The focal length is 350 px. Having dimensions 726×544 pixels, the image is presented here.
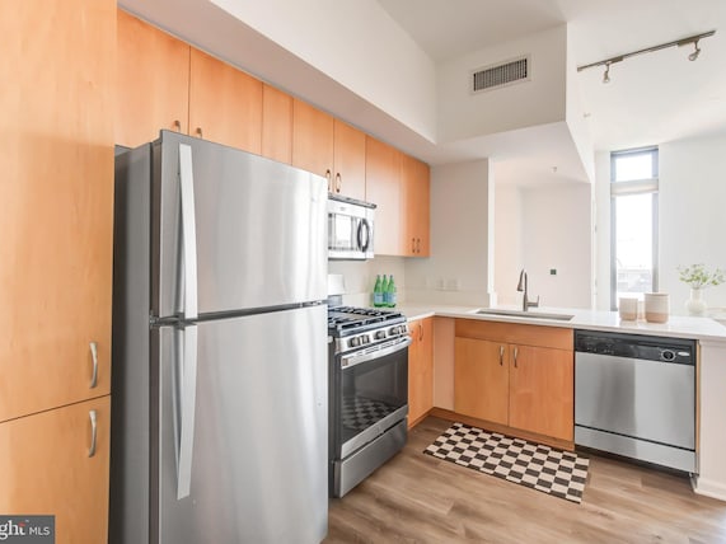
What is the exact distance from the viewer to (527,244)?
5.19m

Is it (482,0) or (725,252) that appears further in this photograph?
(725,252)

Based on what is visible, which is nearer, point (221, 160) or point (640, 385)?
point (221, 160)

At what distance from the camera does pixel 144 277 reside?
3.78ft

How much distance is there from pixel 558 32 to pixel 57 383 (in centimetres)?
330

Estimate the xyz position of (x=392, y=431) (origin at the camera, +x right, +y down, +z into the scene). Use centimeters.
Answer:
(20, 108, 240)

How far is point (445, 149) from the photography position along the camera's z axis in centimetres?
313

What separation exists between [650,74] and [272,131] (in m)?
3.46

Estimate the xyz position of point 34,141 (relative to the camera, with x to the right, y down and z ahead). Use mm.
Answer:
(-896, -357, 999)

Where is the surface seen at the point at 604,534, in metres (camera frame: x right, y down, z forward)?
(1.20, 1.30, 1.72)

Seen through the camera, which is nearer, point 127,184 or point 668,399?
point 127,184

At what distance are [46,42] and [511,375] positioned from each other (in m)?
3.06

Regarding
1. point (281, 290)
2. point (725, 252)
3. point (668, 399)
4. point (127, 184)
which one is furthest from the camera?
point (725, 252)

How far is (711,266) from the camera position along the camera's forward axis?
15.3ft

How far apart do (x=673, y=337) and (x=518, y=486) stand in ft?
4.40

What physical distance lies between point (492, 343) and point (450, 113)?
1934mm

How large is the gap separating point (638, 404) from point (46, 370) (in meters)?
3.04

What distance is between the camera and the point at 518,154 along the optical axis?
10.6 feet

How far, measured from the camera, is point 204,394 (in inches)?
47.2

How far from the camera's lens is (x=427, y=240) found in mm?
3650

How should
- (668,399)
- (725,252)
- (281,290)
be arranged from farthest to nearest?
1. (725,252)
2. (668,399)
3. (281,290)

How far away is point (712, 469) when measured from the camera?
2006mm

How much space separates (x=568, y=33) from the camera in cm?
251
